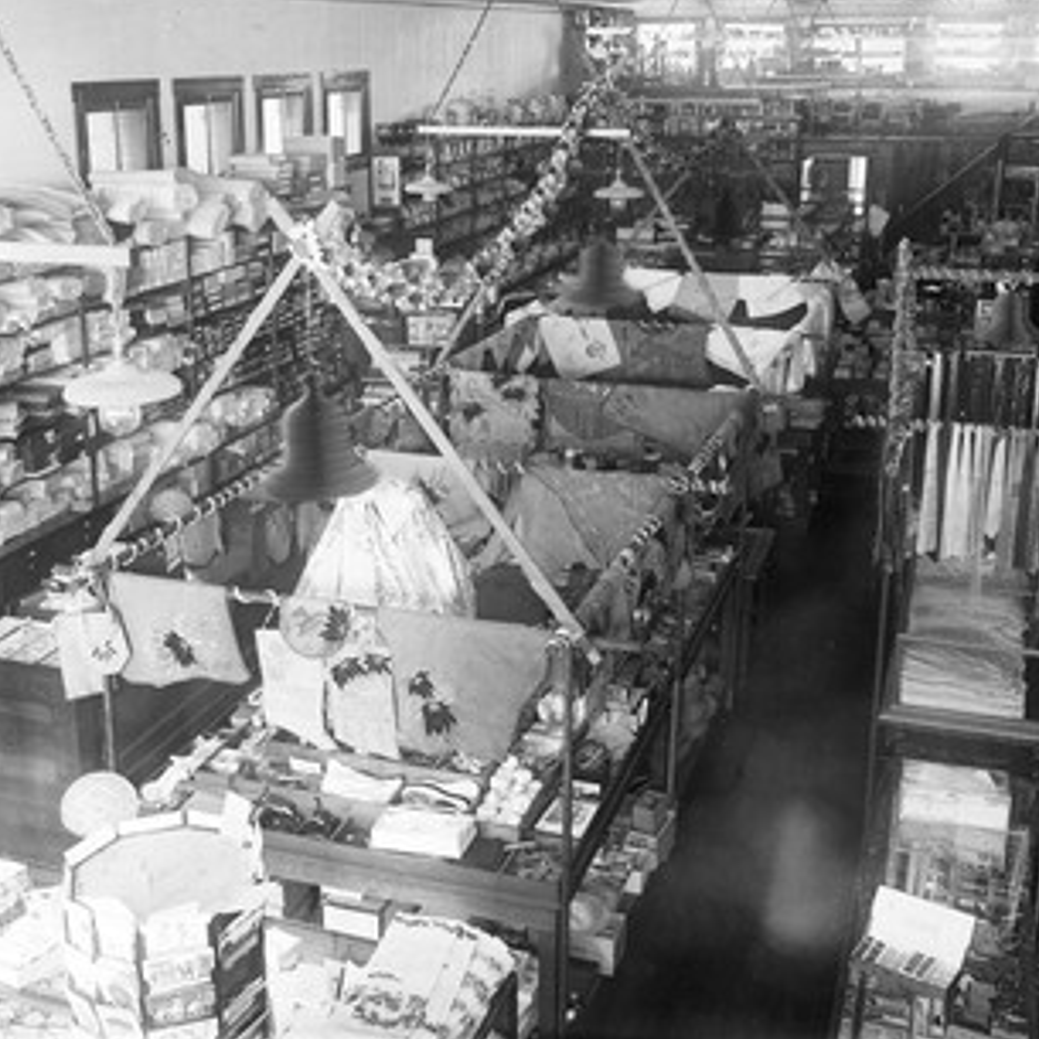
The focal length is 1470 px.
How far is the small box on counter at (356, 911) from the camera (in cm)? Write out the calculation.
Opposite edges: (320, 899), (390, 915)
Physical span ~ 23.9 cm
Apparent span = sqrt((390 - 320)**2 + (915 - 899)**2) = 72 px
Depth = focal length * physical span / apparent span = 1470 * 23.9 / 72 = 488.0 cm
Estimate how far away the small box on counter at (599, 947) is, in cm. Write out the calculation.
Opposite edges: (609, 917), (609, 977)
Physical span ~ 22.8 cm
Apparent span = 977 - 917 = 60 px
Depth = focal length * physical span / apparent span = 1470 * 22.8 / 60 = 558.6 cm
